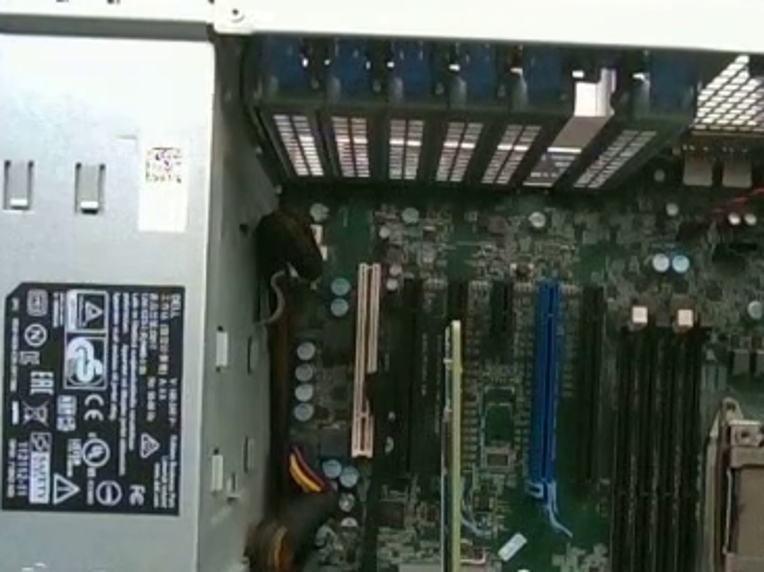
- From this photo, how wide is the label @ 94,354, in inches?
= 2.0
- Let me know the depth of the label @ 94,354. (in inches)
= 9.0
